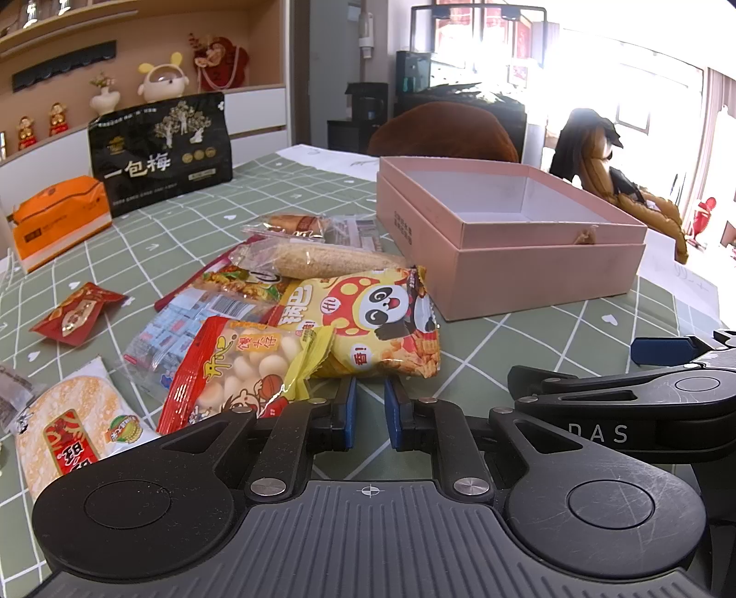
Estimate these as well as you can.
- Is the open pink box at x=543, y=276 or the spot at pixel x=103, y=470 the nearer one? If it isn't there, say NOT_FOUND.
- The spot at pixel x=103, y=470
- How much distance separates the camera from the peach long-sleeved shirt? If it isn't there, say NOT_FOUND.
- NOT_FOUND
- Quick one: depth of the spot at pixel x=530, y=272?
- 20.7 centimetres
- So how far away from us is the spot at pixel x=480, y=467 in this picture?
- 6.6 centimetres
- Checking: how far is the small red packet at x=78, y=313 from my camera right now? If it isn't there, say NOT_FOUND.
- 19.3 centimetres
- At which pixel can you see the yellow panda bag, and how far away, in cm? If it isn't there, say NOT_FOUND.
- x=382, y=322, 17.4 centimetres
